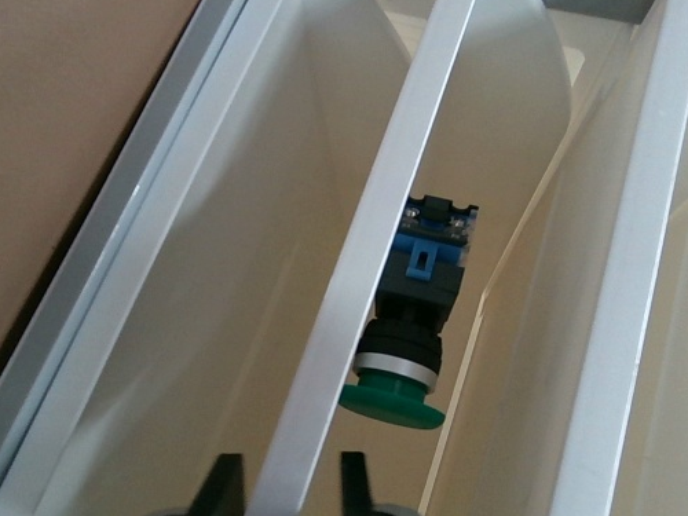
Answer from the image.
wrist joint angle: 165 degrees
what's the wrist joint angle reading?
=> 165 degrees
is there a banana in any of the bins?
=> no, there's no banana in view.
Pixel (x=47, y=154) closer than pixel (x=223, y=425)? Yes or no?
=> yes
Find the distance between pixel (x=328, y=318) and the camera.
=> roughly 132 mm
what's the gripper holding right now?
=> nothing, it's empty
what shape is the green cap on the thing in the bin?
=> it's round and fairly flat, like a mushroom head.
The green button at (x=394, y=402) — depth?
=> roughly 166 mm
